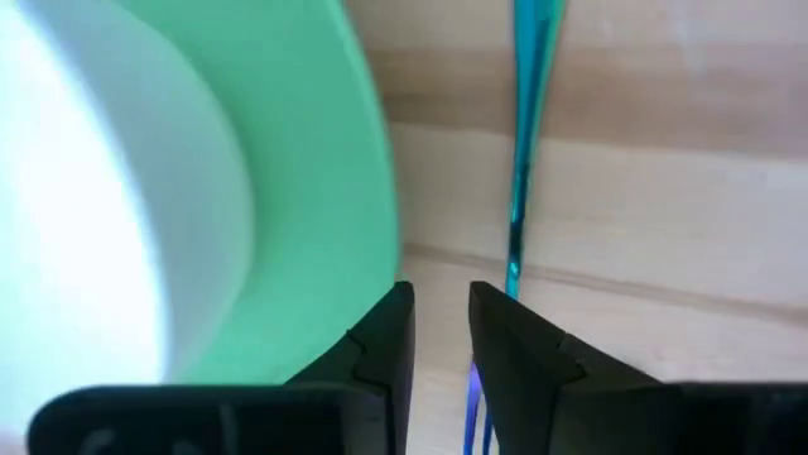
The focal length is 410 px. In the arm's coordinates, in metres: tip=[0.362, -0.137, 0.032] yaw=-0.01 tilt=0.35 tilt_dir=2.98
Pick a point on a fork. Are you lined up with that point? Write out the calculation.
Fork: at (518, 177)
Where the gripper would land: (475, 252)
Gap right in the image ≈ 0.013 m
Gap up in the image ≈ 0.028 m
Image right, in the arm's axes = (cos(yaw), sin(yaw)) = (cos(-0.01), sin(-0.01)) = (1.000, -0.010)
Image up, in the arm's axes = (-sin(yaw), cos(yaw)) = (0.010, 1.000)
Move = gap right * image right + gap up * image up = 0.013 * (1.000, -0.010) + 0.028 * (0.010, 1.000) = (0.013, 0.028) m
Target = tip + move = (0.362, -0.137) + (0.013, 0.028) = (0.375, -0.109) m
Distance to move = sqrt(0.013^2 + 0.028^2) = 0.031 m
Lined up (within 0.02 m)? 0.031 >= 0.02, so no
